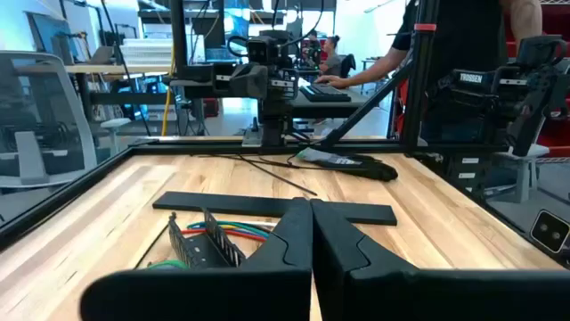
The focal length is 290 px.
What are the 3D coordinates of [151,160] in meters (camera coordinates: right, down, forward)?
(-0.355, -0.006, 0.751)

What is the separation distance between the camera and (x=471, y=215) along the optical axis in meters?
0.488

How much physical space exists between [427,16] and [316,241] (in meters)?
0.765

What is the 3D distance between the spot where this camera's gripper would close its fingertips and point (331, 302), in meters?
0.038

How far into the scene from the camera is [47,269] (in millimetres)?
363

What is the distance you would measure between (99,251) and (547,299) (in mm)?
478

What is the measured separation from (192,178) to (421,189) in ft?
1.600

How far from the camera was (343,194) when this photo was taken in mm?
563

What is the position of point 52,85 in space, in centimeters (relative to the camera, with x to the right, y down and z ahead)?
(-117.7, -39.1, 142.6)

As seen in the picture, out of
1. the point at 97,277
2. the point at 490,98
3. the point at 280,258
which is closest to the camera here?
the point at 280,258

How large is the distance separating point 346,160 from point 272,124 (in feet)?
0.700

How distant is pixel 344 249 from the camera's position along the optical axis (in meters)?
0.068

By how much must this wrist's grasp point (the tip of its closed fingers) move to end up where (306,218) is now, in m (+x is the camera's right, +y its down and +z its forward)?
(-0.004, -0.003, -0.024)

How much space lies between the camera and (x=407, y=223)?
462 mm

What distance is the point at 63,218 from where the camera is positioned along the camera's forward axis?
48.3cm

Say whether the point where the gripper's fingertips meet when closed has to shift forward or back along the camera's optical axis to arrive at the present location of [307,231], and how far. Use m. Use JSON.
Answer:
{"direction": "back", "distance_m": 0.033}

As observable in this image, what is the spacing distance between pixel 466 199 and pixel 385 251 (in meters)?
0.575

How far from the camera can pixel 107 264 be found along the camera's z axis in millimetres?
374

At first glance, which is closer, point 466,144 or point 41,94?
point 466,144

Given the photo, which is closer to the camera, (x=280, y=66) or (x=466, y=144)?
(x=280, y=66)

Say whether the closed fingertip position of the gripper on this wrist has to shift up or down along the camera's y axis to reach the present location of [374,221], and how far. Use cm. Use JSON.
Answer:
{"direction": "down", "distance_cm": 7.5}

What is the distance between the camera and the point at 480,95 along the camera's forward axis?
717 mm

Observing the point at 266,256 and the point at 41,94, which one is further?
the point at 41,94

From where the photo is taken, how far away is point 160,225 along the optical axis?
46.5 centimetres

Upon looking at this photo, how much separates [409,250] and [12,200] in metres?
2.558

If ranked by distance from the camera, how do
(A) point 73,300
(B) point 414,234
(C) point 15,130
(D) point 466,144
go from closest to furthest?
(A) point 73,300 → (B) point 414,234 → (D) point 466,144 → (C) point 15,130

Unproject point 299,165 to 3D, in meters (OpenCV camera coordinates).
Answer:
(0.030, 0.005, 0.719)
